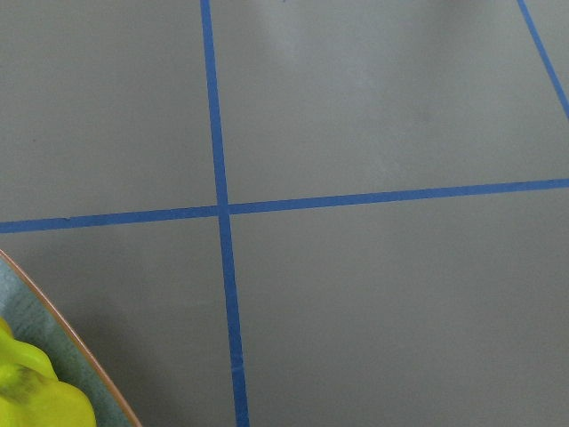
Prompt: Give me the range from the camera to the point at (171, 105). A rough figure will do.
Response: 41 cm

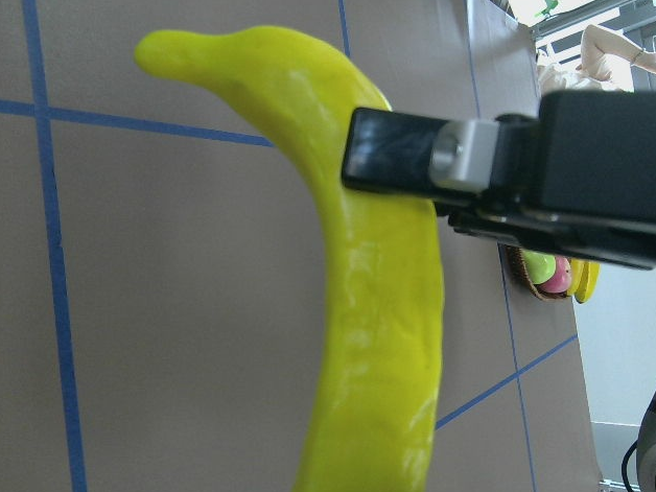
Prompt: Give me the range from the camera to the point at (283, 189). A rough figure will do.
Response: 55 cm

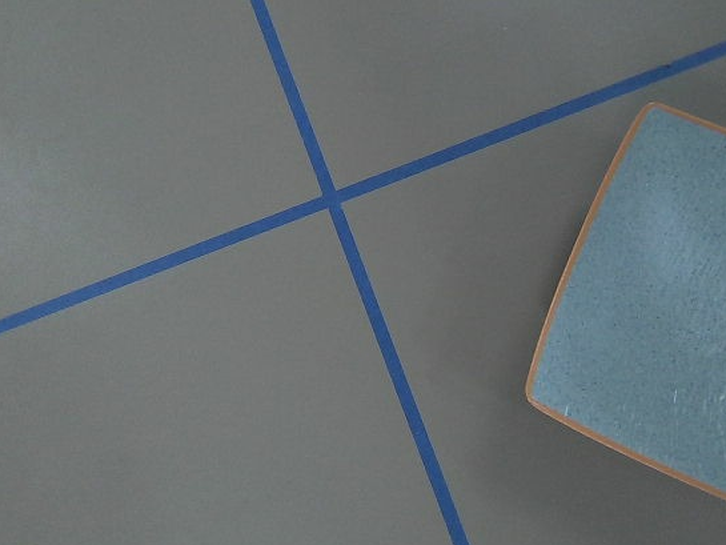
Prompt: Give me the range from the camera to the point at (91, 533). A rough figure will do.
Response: 45 cm

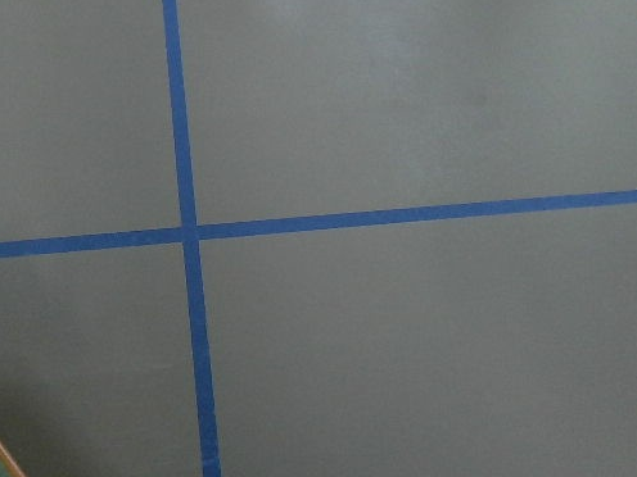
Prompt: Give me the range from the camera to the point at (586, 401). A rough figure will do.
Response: 39 cm

